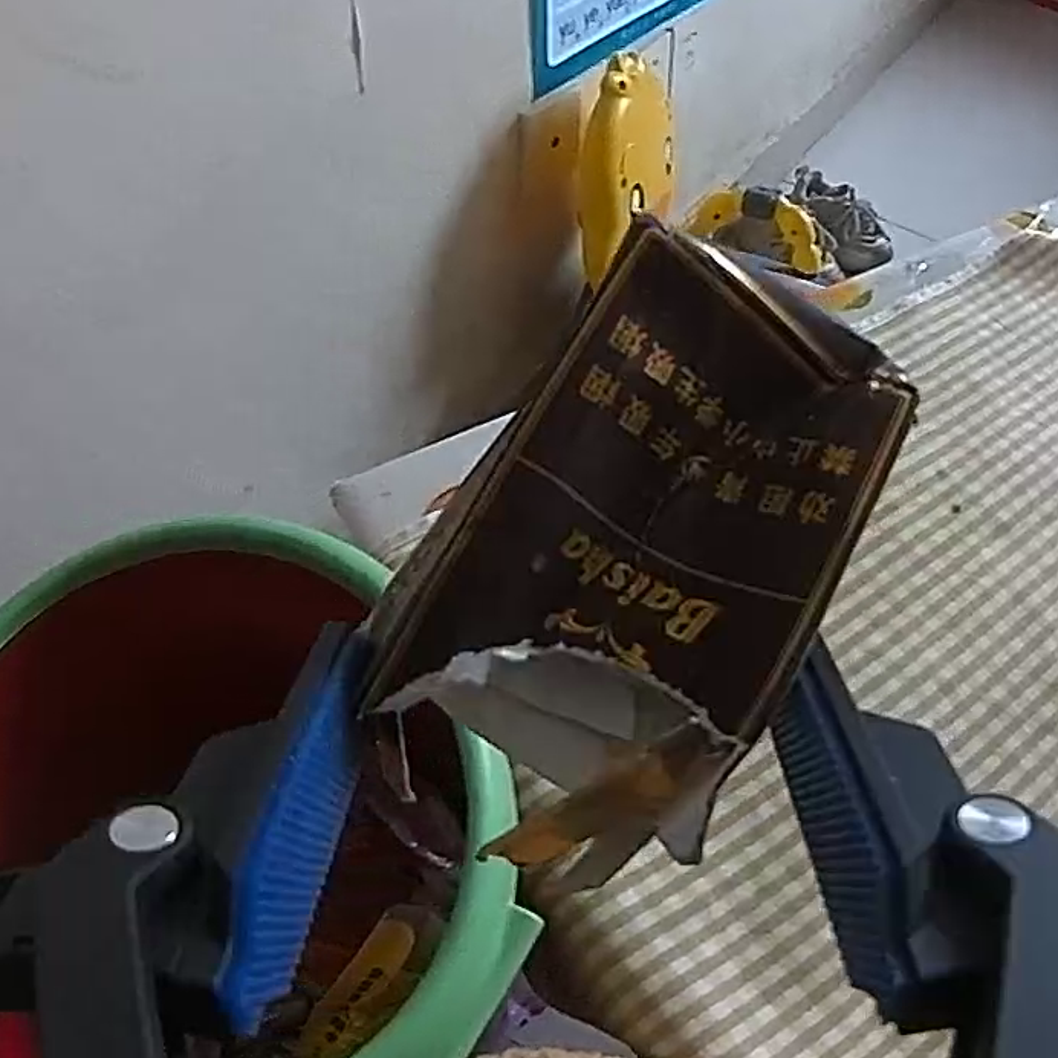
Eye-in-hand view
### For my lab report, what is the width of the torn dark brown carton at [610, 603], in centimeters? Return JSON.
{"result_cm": 4.5}

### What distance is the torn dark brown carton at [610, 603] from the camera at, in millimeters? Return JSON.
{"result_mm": 112}

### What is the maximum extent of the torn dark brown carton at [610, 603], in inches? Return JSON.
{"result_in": 2.7}

